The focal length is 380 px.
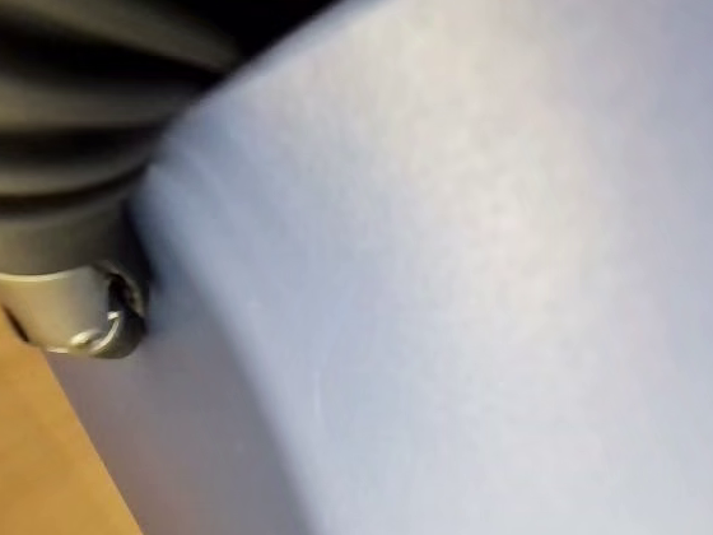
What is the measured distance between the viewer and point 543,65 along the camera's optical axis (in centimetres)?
9.3

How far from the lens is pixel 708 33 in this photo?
0.265 ft

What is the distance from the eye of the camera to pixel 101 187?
0.091 metres

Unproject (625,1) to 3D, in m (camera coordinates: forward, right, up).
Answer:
(0.085, 0.055, 0.054)

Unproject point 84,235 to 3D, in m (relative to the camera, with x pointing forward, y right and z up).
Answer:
(0.098, -0.070, 0.008)

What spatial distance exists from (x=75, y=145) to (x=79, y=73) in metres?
0.020

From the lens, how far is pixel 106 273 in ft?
0.352

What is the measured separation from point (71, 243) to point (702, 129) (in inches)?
5.82

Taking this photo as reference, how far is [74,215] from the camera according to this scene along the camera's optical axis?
0.307 feet

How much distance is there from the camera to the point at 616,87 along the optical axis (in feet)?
0.293

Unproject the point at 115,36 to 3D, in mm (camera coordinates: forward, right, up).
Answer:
(63, -38, 37)

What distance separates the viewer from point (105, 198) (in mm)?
93

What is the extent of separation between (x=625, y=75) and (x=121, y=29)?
9.9cm

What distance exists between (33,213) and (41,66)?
4.9cm

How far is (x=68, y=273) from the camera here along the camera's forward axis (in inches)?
4.09

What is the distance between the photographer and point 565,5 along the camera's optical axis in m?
0.089
